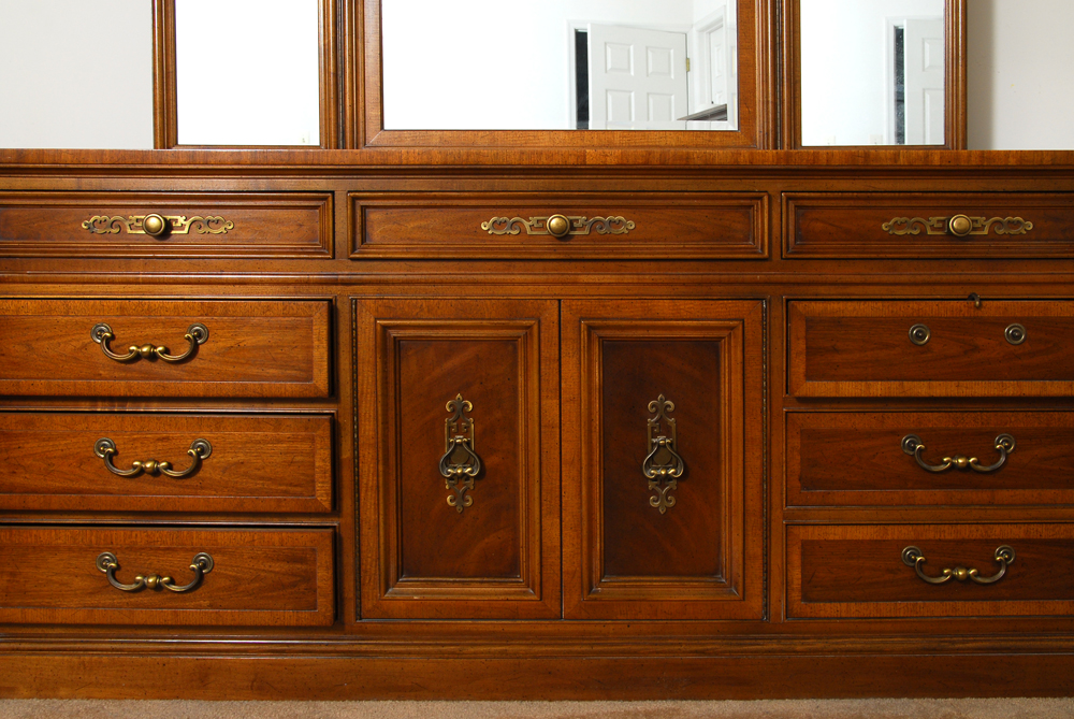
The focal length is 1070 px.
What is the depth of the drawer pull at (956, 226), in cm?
151.8
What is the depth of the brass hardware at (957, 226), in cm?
151.8
